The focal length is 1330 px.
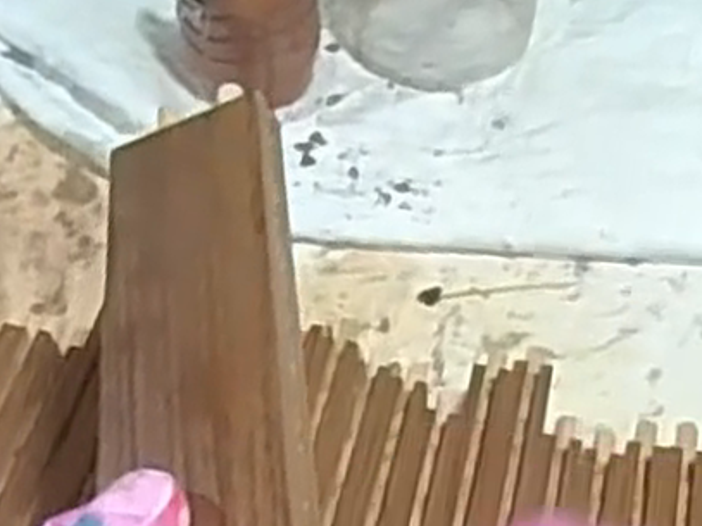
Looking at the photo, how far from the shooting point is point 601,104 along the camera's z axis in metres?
0.666

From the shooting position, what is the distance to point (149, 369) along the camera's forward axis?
33.4 centimetres

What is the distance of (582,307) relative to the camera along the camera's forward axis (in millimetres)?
591

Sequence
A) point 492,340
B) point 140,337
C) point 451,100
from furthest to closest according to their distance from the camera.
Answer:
point 451,100 > point 492,340 > point 140,337

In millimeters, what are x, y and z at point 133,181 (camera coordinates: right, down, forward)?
(-64, -24, 388)

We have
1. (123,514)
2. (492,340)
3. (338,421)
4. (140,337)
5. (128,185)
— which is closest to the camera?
(123,514)

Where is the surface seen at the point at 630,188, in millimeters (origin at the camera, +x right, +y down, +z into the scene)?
(132, -35, 624)

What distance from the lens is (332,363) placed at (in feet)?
1.696

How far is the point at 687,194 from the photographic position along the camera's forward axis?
2.056 feet

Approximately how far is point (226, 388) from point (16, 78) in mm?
422

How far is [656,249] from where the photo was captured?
0.603 meters

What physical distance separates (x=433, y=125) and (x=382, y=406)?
203 millimetres

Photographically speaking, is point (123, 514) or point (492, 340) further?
point (492, 340)

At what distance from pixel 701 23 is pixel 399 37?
0.165 m

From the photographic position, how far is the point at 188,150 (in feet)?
1.270

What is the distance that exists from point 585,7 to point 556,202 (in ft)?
0.497

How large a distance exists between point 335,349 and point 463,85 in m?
0.209

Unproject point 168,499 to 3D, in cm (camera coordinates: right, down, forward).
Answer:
(-4.0, 5.2, 29.2)

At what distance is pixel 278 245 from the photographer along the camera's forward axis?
35.9cm

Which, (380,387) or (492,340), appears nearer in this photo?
(380,387)

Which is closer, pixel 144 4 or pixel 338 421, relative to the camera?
pixel 338 421

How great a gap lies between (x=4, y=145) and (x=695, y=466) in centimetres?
38.0

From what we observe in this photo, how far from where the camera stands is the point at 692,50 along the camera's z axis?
693mm
